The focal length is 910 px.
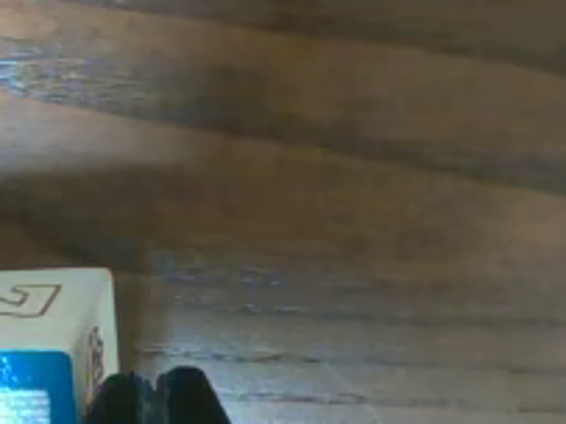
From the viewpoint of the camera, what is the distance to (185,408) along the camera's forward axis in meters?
0.086

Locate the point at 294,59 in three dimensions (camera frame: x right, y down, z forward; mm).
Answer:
(1, -19, 115)

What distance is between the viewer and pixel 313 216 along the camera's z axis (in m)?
0.120

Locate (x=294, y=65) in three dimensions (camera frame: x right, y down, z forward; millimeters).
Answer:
(1, -19, 116)

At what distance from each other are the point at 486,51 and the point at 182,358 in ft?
0.183

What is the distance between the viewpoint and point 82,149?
0.382ft

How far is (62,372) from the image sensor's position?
91 mm

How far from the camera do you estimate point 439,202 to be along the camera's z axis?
12.0 centimetres

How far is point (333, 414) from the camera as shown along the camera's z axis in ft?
0.411

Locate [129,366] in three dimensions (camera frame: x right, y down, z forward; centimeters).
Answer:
(-2.1, 2.1, 12.3)

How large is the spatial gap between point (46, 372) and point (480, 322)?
5.9 centimetres

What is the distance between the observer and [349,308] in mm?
122

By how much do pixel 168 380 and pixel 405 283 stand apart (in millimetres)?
41

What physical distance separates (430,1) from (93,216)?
2.01 inches

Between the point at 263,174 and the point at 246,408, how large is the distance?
0.032 m

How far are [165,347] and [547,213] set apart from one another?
0.170ft

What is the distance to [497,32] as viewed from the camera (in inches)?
4.56

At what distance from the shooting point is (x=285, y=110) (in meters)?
0.117
